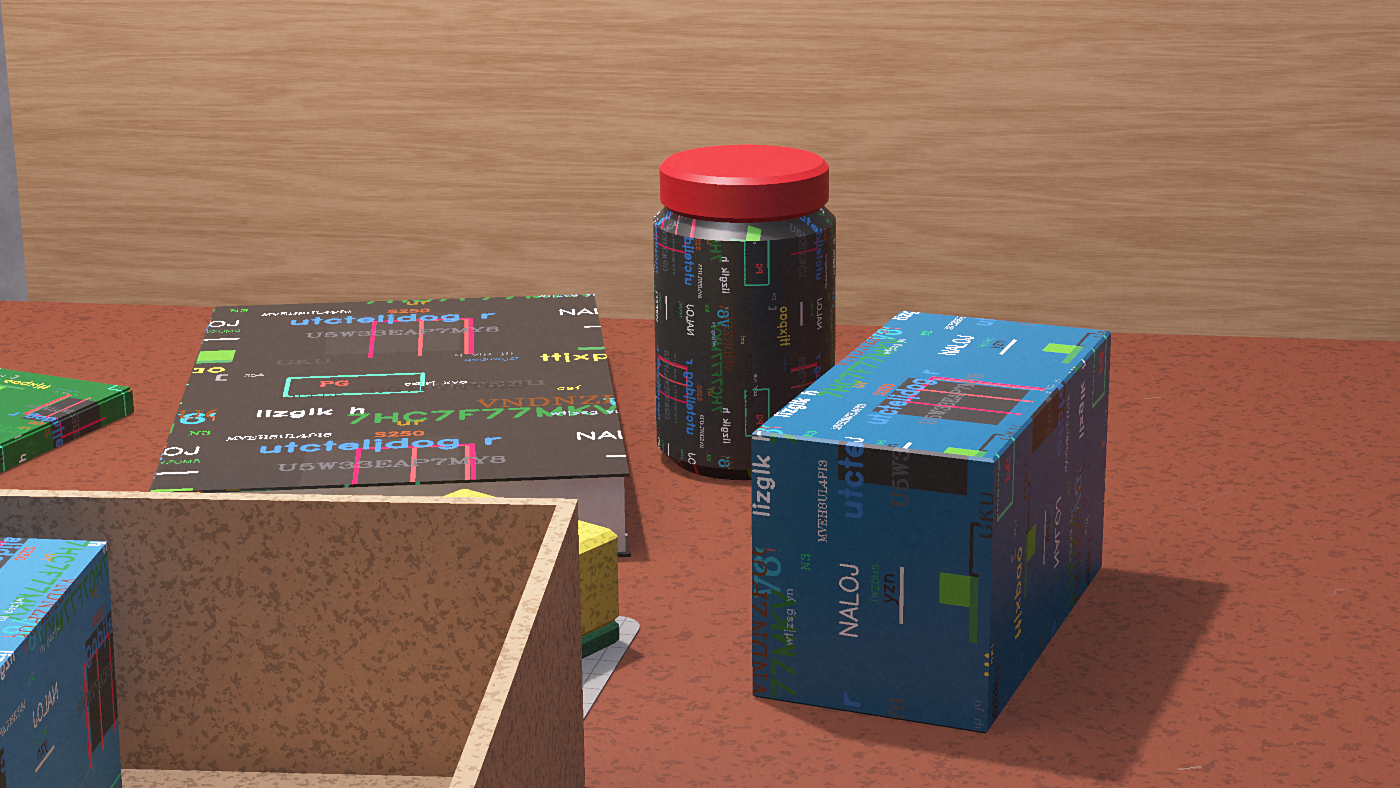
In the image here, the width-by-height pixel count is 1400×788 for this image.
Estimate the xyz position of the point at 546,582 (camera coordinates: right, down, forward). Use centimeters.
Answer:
(-3.4, 4.1, 54.7)

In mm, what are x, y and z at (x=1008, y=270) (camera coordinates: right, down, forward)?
(140, -56, 1131)

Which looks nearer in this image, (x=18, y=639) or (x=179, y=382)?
(x=18, y=639)

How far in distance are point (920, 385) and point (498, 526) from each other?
5.65 inches

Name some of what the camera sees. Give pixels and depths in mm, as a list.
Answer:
- jar (739, 297): 814 mm

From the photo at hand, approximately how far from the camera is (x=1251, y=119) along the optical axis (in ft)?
3.60

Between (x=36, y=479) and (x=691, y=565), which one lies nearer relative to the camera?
(x=691, y=565)

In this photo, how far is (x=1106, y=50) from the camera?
1096mm

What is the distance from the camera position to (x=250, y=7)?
3.756ft

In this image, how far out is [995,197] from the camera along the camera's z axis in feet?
3.68

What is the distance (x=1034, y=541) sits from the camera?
67.3 centimetres

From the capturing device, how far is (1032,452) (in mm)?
661

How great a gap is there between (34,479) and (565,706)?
0.33 metres

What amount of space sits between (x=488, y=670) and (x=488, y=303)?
360 mm

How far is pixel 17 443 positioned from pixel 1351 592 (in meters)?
0.45

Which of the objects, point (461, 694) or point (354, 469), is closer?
point (461, 694)

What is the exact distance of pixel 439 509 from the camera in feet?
1.96

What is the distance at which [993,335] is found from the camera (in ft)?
2.40
